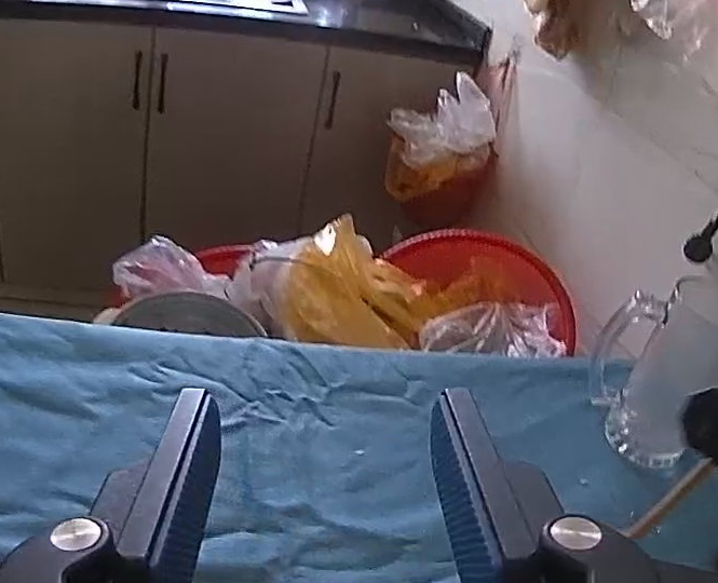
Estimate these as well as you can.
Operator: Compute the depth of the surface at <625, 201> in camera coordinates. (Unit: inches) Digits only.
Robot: 35.4
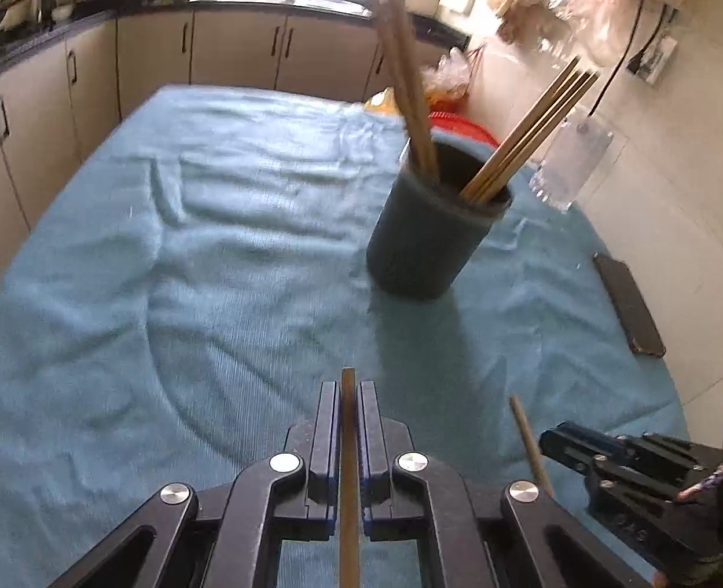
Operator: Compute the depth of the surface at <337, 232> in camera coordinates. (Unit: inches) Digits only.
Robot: 12.0
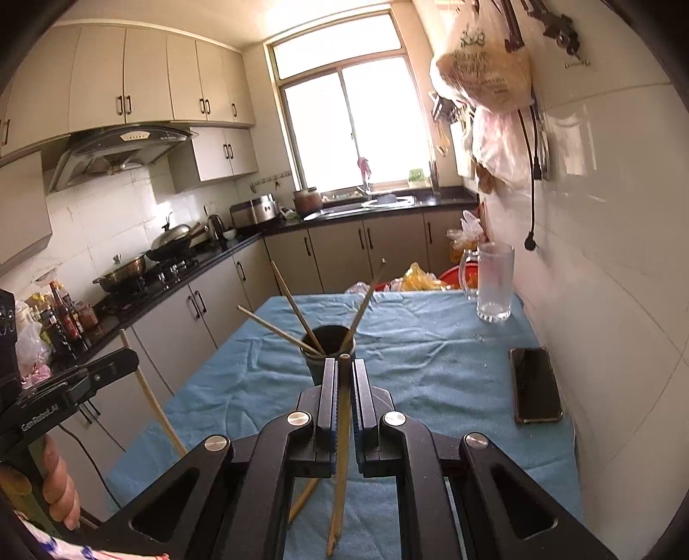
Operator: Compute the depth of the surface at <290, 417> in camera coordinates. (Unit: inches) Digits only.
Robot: 3.1
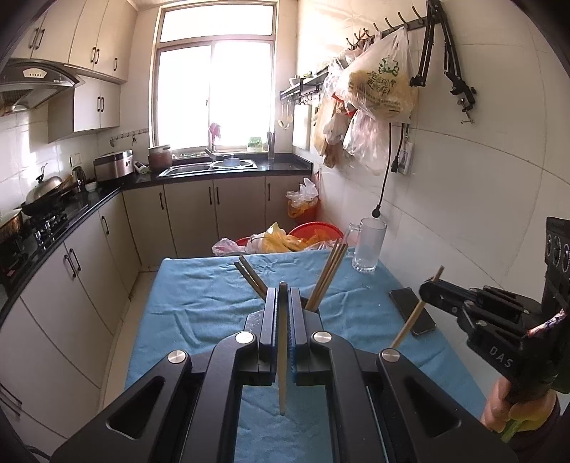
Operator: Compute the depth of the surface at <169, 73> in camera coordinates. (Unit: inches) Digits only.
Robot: 56.6
